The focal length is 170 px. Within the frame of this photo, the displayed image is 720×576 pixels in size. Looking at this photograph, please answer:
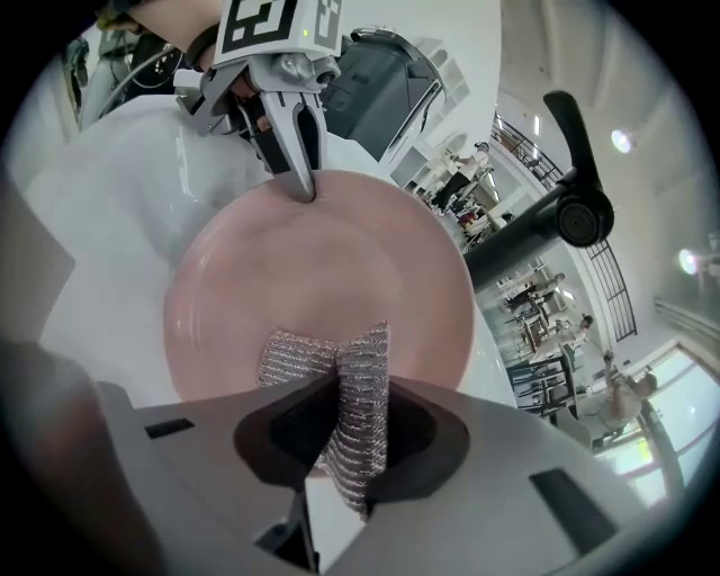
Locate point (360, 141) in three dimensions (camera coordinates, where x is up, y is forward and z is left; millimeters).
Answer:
(887, 809, -24)

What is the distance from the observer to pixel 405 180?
7.699ft

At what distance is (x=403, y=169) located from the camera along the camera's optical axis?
2211mm

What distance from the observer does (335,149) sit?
235mm

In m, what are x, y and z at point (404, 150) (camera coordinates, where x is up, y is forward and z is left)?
(1.045, 1.019, -0.355)

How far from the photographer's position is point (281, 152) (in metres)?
0.10

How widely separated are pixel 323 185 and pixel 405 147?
133.9cm

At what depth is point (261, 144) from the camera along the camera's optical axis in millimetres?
94

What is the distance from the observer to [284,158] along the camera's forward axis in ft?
0.35

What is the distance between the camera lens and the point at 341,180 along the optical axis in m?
0.14

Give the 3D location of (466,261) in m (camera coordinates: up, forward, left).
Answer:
(0.026, 0.132, -0.096)

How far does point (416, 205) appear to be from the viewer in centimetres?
12.6

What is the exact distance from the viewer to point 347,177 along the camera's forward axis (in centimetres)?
13.5
